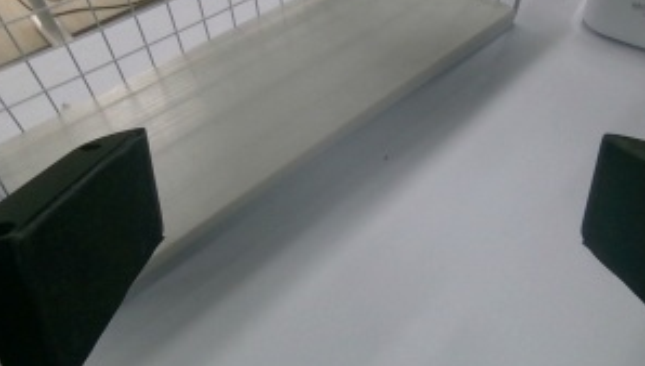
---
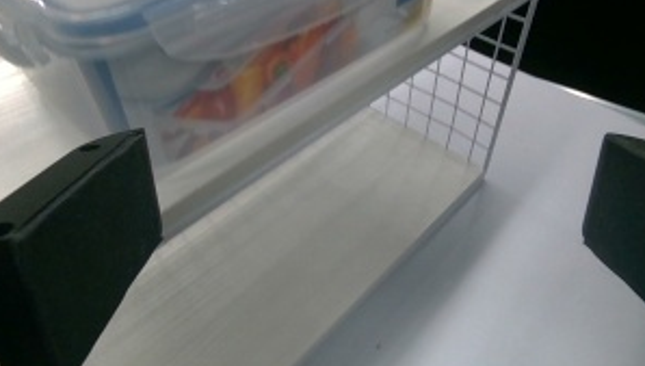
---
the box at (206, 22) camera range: 14.2 cm
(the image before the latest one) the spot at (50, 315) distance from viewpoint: 7.0 cm
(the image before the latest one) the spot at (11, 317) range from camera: 6.8 cm
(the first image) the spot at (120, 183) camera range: 8.6 cm
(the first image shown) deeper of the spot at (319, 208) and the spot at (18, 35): The spot at (18, 35)
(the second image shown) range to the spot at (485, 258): 38.9 cm
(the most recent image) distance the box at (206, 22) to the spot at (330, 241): 26.5 cm
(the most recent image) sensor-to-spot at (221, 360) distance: 31.9 cm
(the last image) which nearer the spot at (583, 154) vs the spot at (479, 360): The spot at (479, 360)
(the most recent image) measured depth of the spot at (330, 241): 38.5 cm
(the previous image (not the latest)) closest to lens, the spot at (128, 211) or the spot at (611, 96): The spot at (128, 211)
